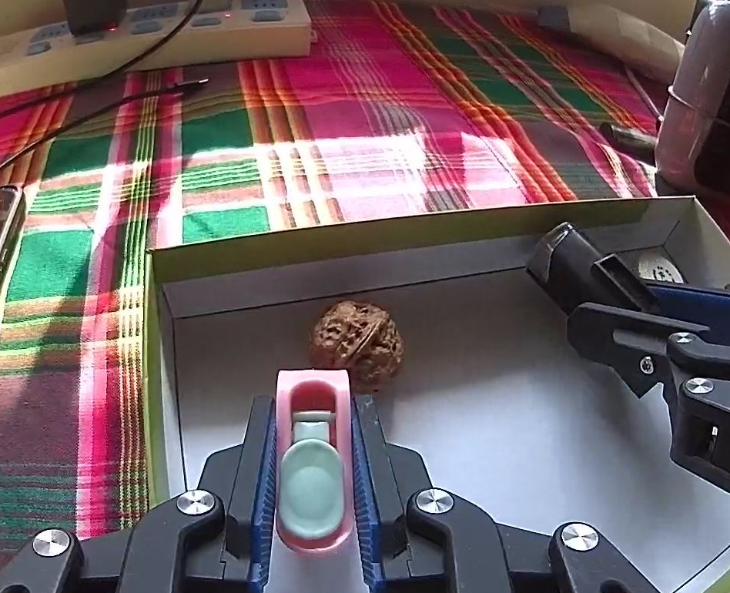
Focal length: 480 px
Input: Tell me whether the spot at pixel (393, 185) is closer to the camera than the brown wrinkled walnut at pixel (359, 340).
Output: Nope.
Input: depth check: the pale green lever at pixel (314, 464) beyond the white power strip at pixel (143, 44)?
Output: Nope.
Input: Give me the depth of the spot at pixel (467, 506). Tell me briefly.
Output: About 0.078 meters.
